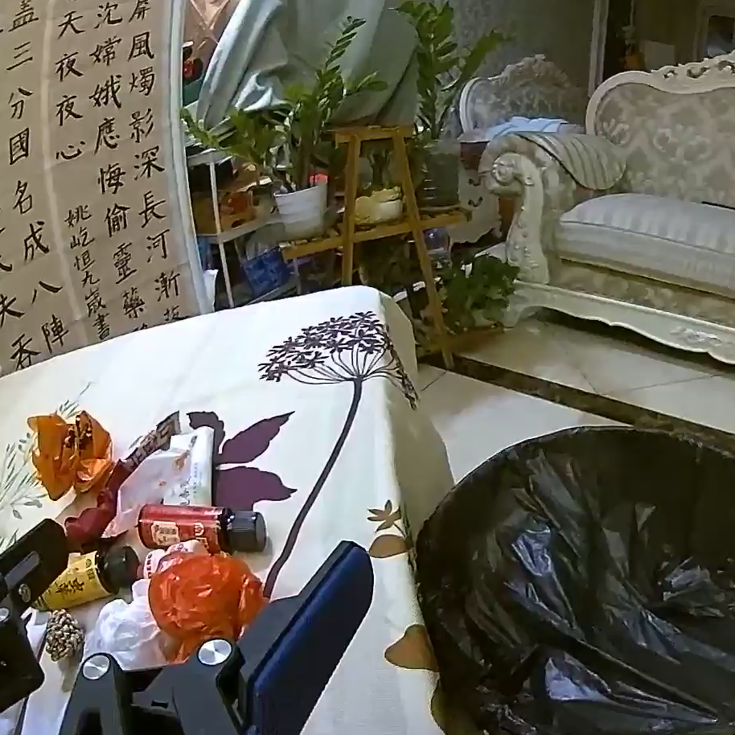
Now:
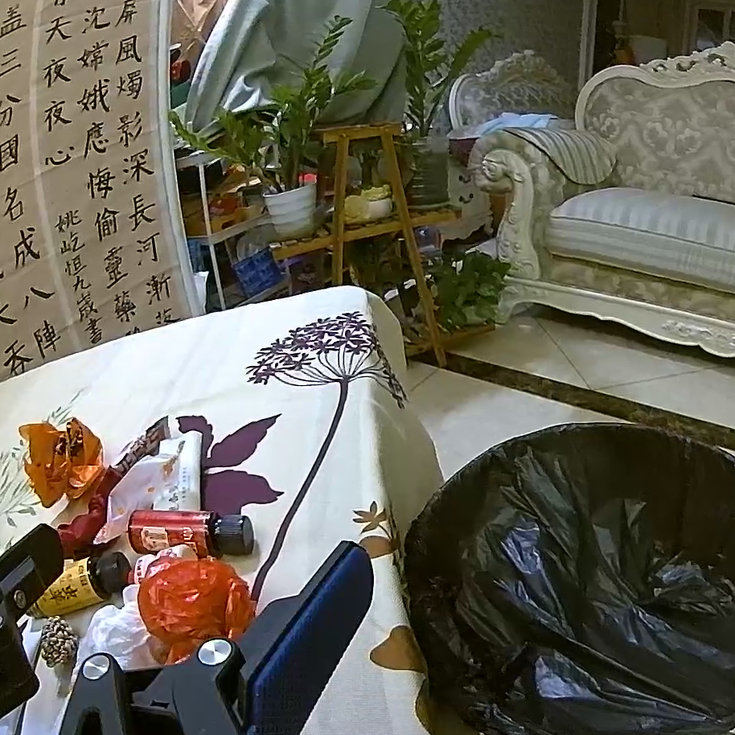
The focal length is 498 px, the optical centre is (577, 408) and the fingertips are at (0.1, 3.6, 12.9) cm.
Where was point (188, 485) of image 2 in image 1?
[199, 480]
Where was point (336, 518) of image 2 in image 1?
[349, 516]
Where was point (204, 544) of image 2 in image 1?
[216, 540]
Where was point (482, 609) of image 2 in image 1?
[492, 611]
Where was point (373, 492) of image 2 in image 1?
[388, 491]
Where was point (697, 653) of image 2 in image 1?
[706, 656]
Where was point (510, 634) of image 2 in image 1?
[519, 636]
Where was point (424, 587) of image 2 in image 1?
[436, 587]
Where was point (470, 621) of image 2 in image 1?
[479, 622]
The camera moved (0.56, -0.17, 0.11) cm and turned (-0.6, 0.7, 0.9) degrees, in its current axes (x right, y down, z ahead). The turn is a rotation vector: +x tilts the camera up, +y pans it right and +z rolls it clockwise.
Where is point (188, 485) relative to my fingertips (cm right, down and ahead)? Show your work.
Match in image 1: (199, 480)
Lens distortion: too large to triangulate
Estimated depth ≈ 20.6 cm
Right of the camera ≈ -21.1 cm
Down from the camera ≈ 4.2 cm
Offset = (right, down, depth) - fingertips = (-21.1, 4.2, 20.6) - (0.1, 3.6, 12.9) = (-21.2, 0.6, 7.7) cm
Between the fingers? no
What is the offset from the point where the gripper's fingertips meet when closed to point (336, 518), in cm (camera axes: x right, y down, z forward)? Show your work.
Match in image 1: (349, 516)
Lens distortion: too large to triangulate
Estimated depth ≈ 22.3 cm
Right of the camera ≈ -12.0 cm
Down from the camera ≈ 5.5 cm
Offset = (right, down, depth) - fingertips = (-12.0, 5.5, 22.3) - (0.1, 3.6, 12.9) = (-12.1, 1.9, 9.4) cm
Between the fingers? no
